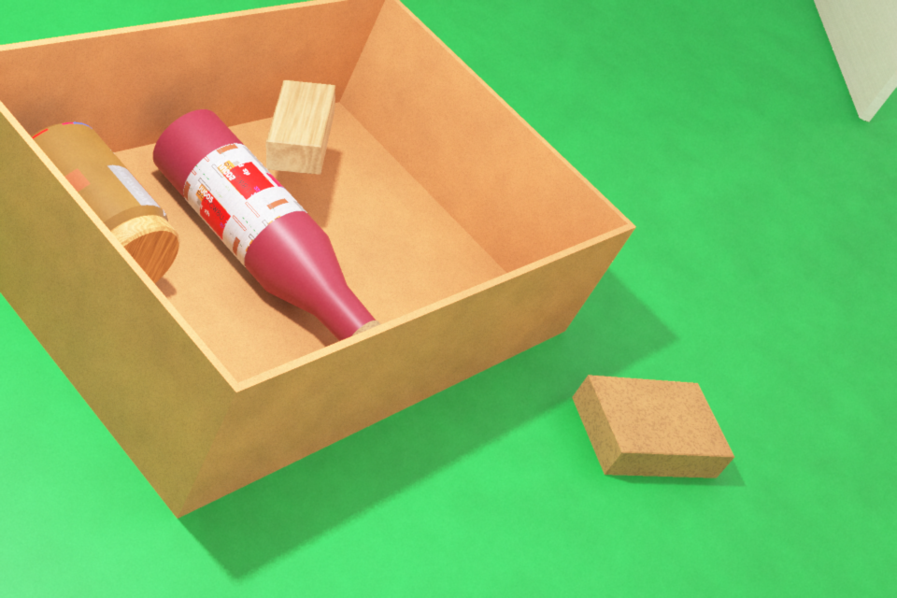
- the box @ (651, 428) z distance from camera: 98.8cm
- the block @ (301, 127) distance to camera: 97.7cm
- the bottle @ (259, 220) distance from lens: 92.9cm
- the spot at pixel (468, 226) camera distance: 110.8cm
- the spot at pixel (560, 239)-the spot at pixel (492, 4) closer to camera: the spot at pixel (560, 239)
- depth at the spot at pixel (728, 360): 114.2cm
